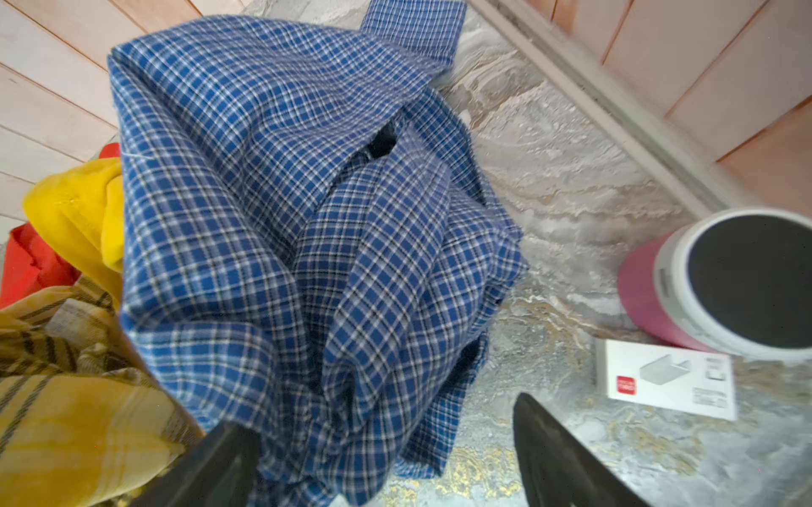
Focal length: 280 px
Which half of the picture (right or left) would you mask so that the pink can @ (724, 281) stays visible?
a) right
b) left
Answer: b) left
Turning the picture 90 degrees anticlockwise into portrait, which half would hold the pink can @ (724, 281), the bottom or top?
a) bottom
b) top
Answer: b) top
